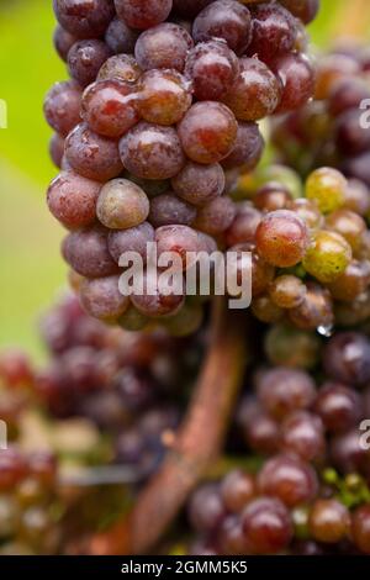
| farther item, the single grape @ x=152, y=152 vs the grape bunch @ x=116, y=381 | grape bunch |
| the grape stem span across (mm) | 14 |
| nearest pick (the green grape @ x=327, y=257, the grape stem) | green grape |
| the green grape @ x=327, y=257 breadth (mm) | 13 |
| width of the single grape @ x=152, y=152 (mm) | 13 |
